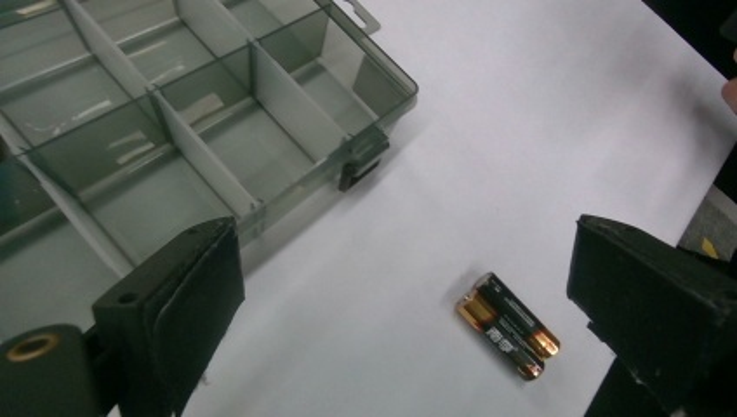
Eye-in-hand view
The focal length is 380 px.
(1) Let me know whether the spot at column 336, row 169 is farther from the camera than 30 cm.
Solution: No
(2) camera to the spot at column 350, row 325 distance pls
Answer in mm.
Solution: Maybe 176 mm.
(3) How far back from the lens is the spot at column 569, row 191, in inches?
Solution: Estimated at 9.7 in.
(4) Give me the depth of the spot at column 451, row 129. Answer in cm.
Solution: Roughly 23.5 cm.
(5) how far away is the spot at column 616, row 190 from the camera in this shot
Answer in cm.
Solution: Looks like 26.1 cm.
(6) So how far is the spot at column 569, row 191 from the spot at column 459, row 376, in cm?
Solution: They're about 14.2 cm apart.
